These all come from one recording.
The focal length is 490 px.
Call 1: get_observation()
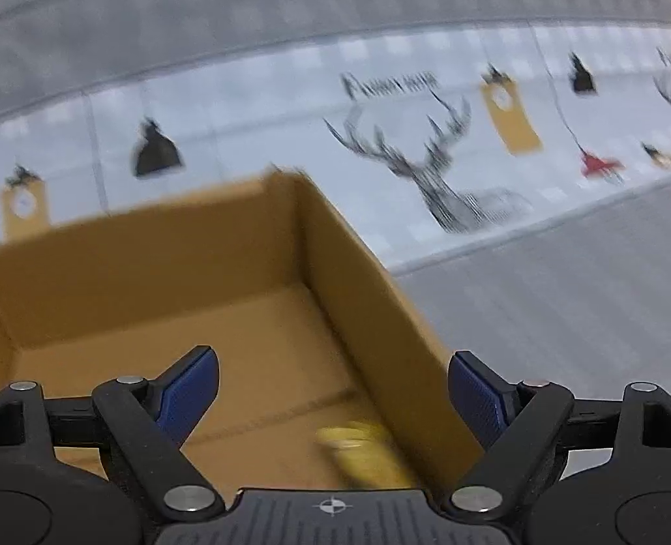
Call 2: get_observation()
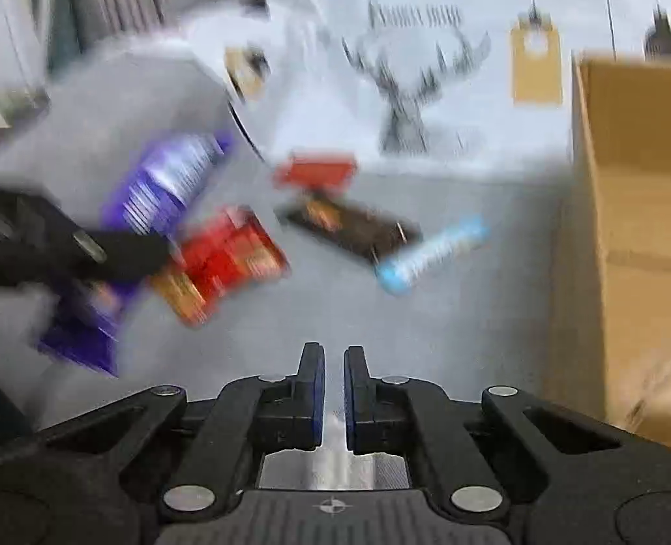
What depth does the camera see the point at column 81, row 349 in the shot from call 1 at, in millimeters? I'd say 373 mm.
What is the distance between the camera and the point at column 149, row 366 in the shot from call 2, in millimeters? I'd estimate 358 mm.
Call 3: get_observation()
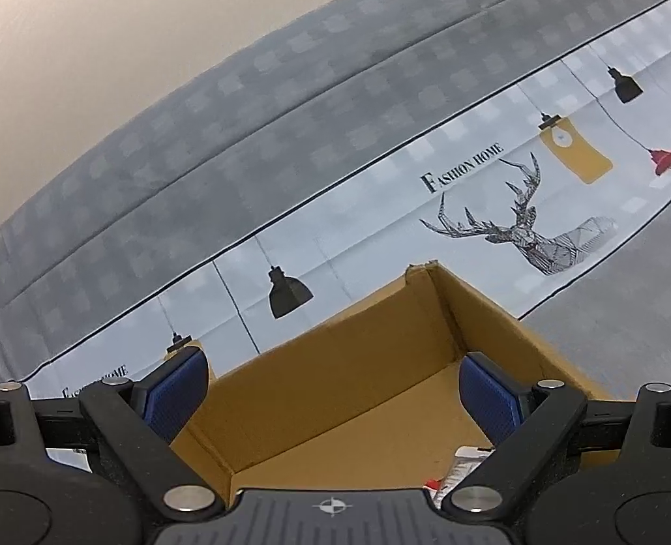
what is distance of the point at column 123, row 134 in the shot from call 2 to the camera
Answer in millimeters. It's roughly 400 mm from the lens.
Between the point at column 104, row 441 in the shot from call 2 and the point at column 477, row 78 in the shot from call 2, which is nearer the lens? The point at column 104, row 441 in the shot from call 2, by the look of it.
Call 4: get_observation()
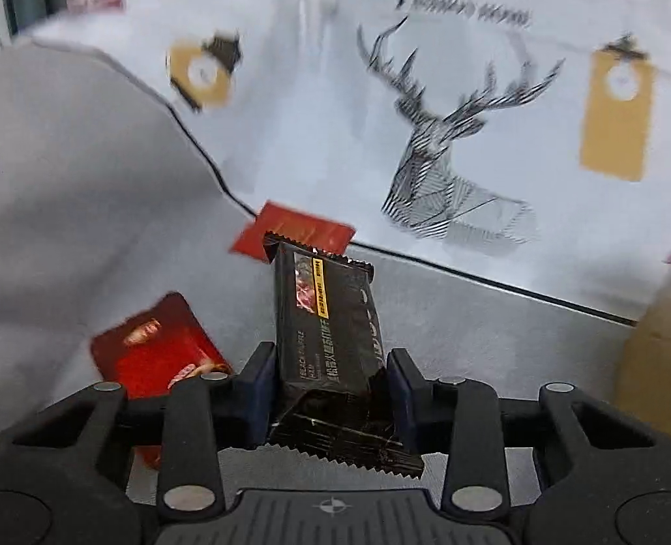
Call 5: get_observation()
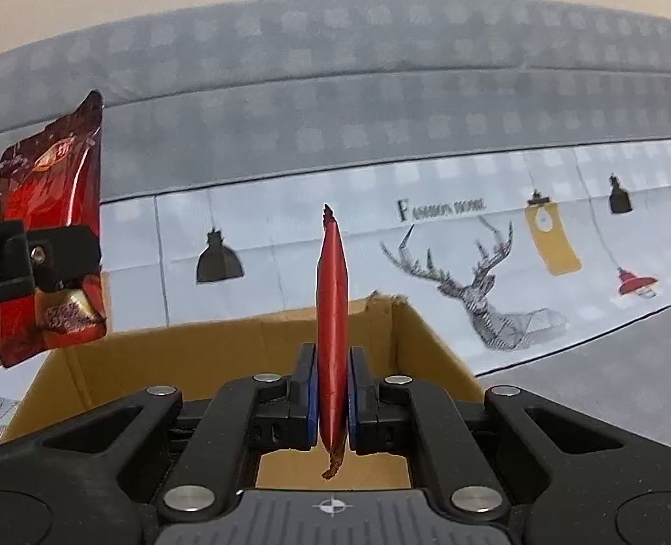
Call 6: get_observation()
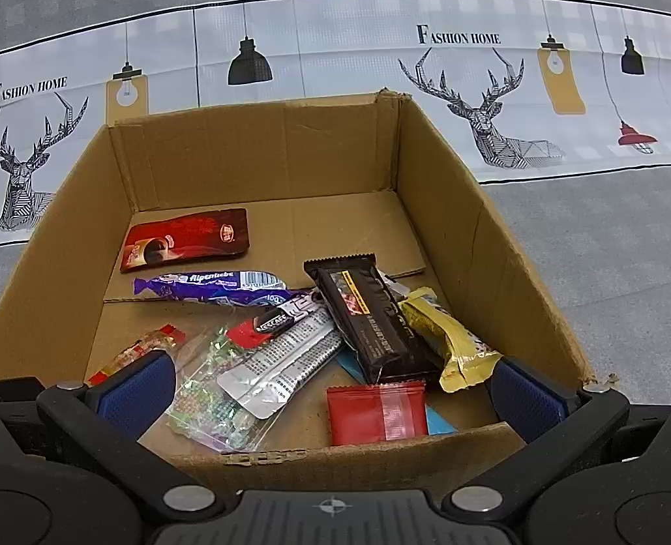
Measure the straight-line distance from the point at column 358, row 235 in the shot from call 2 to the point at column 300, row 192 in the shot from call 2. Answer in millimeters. 127 mm
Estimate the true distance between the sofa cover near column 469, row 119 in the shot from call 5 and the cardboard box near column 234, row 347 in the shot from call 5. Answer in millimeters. ~486 mm
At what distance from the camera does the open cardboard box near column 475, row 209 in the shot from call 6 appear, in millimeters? Estimated at 300 mm.
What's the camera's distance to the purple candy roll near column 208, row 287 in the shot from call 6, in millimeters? Depth: 340 mm.
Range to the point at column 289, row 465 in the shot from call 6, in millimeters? The point at column 289, row 465 in the shot from call 6 sits about 167 mm away.
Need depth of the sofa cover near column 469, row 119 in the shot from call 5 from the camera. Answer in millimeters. The sofa cover near column 469, row 119 in the shot from call 5 sits about 667 mm away.
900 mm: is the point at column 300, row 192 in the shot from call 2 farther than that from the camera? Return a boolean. false
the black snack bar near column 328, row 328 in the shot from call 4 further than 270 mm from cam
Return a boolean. false
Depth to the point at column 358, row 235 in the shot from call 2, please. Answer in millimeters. Looks like 423 mm.
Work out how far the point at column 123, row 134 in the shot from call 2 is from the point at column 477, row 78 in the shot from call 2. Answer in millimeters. It's about 407 mm.
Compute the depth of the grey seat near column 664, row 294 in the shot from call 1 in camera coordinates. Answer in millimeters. Maybe 400 mm.
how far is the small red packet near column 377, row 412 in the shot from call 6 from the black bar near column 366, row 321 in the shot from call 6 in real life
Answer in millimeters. Around 66 mm, point to point.
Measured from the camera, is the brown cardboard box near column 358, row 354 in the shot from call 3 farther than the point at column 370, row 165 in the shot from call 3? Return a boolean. false
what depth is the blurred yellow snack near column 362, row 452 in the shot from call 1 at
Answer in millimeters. 284 mm or so.
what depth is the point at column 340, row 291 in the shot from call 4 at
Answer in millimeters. Estimated at 155 mm.
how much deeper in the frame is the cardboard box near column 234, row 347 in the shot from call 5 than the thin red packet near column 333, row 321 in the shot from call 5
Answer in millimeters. Looks like 260 mm.
